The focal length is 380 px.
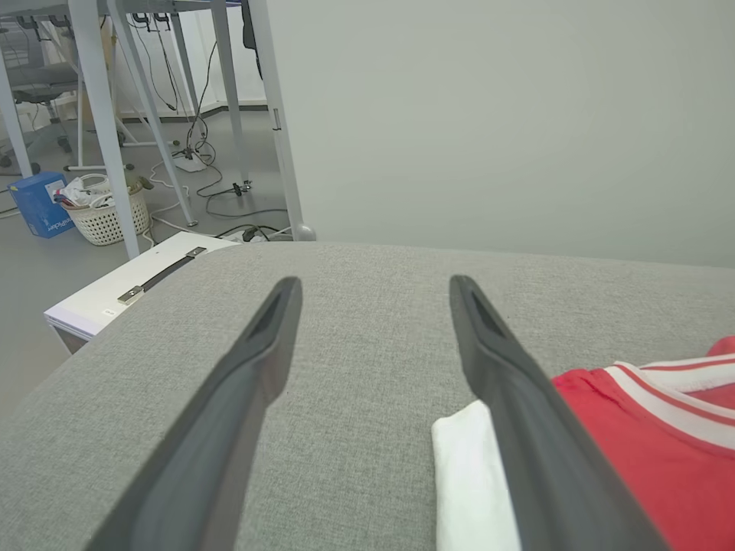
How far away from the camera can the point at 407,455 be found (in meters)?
0.204

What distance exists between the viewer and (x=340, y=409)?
231 millimetres

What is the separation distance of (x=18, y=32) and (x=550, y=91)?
251.3 centimetres

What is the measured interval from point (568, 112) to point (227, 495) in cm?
56.1

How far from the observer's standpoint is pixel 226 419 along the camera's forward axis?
0.065 meters

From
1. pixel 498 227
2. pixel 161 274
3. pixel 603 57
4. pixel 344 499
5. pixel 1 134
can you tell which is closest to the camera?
pixel 344 499

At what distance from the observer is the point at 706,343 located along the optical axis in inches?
9.97

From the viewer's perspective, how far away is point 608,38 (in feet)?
1.376

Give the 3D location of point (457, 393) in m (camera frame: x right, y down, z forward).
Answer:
(0.055, 0.073, 0.233)

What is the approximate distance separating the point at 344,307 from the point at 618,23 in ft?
1.471

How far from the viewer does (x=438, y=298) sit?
1.025 feet

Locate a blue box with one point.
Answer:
[40,203]

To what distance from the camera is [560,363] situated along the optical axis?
24.7 centimetres

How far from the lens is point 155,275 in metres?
0.719

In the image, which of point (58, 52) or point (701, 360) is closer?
point (701, 360)

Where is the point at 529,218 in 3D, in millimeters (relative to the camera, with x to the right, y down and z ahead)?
(249, -88, 575)

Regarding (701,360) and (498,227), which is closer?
(701,360)

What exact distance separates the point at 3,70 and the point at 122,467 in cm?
151.5
